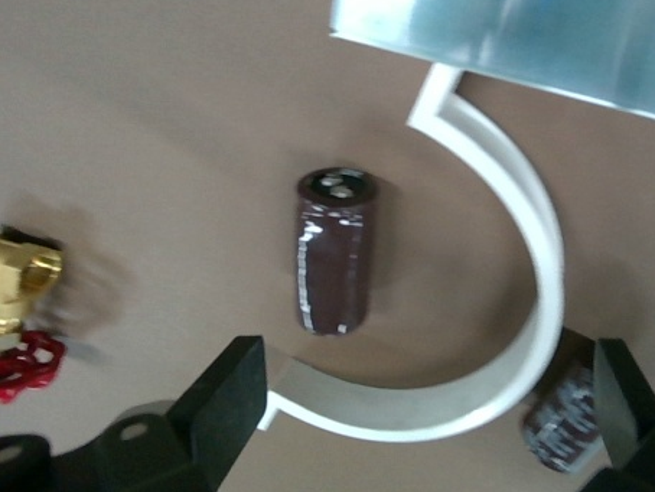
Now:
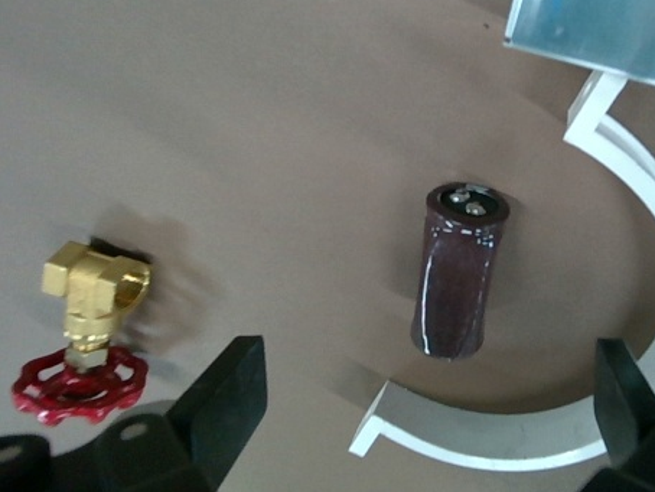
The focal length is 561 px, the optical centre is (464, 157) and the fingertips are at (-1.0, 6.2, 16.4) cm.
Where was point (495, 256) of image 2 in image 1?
[373, 236]
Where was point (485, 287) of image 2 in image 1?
[361, 266]
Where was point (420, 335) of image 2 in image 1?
[300, 313]
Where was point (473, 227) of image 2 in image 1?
[341, 209]
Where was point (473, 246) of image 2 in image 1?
[342, 227]
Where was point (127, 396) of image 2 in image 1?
[40, 377]
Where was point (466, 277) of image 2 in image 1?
[339, 257]
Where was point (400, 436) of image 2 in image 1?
[297, 410]
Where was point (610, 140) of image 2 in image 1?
[455, 125]
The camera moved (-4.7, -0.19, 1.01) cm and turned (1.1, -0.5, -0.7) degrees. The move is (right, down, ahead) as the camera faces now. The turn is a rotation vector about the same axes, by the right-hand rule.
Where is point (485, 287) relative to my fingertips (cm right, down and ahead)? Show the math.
Match in image 1: (361, 266)
Lens distortion: small
Without the rotation = (361, 266) rotated by (-1.1, 0.5, 0.7) degrees = (364, 276)
Disparity in x = 364 - 485 = -121 px
Pixels from centre = 364 - 464 = -100 px
Depth = (focal length × move right - pixels from centre × move ahead) / disparity = (561 × (-4.7) - (-100) × 1.01) / (-121) = (-2636.7 - (-101)) / (-121) = -2535.7 / (-121) = 21.0 cm
Right of the camera = (x - centre x) × depth / focal length = (485 - 464) × 21.0 / 561 = 0.8 cm
Down from the camera = (y - centre y) × depth / focal length = (287 - 157) × 21.0 / 561 = 4.9 cm
Offset = (right, down, depth) - fingertips = (0.8, 4.9, 21.0) - (-1.0, 6.2, 16.4) = (1.8, -1.3, 4.6) cm
Between the fingers? no
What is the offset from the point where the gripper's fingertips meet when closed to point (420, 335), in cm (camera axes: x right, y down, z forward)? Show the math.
Match in image 1: (300, 313)
Lens distortion: small
Without the rotation = (300, 313) rotated by (-1.1, 0.5, 0.7) degrees = (302, 322)
Disparity in x = 302 - 420 = -118 px
Pixels from centre = 302 - 464 = -162 px
Depth = (focal length × move right - pixels from centre × move ahead) / disparity = (561 × (-4.7) - (-162) × 1.01) / (-118) = (-2636.7 - (-163.62)) / (-118) = -2473.08 / (-118) = 21.0 cm
Right of the camera = (x - centre x) × depth / focal length = (420 - 464) × 21.0 / 561 = -1.6 cm
Down from the camera = (y - centre y) × depth / focal length = (335 - 157) × 21.0 / 561 = 6.7 cm
Offset = (right, down, depth) - fingertips = (-1.6, 6.7, 21.0) - (-1.0, 6.2, 16.4) = (-0.6, 0.5, 4.6) cm
Between the fingers? no
